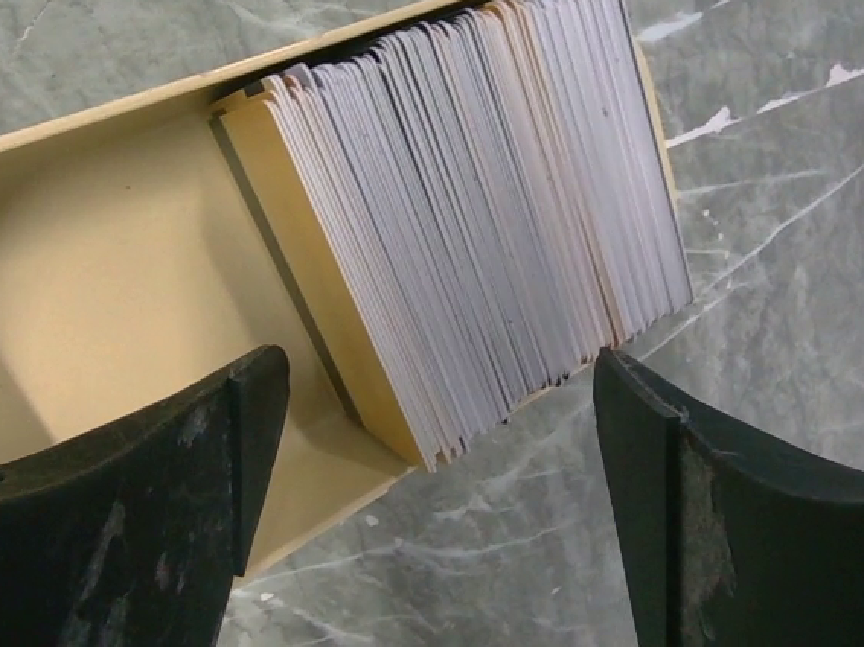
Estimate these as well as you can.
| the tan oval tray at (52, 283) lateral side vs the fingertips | left |
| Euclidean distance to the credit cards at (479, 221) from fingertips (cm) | 3.3 |
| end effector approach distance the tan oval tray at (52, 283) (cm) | 1.3 |
